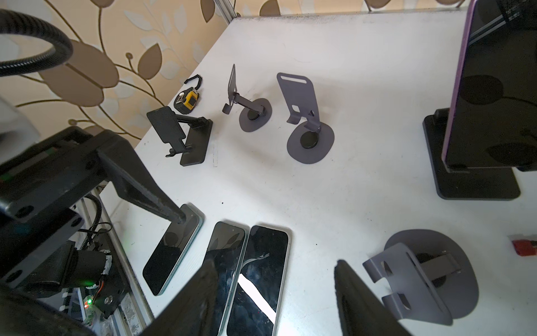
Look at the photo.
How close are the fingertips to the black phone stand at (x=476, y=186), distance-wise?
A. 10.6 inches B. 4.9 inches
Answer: A. 10.6 inches
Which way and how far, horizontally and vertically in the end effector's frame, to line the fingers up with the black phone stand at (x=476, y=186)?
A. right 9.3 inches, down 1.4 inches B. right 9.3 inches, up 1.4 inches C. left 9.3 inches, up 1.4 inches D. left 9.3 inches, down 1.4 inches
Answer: A. right 9.3 inches, down 1.4 inches
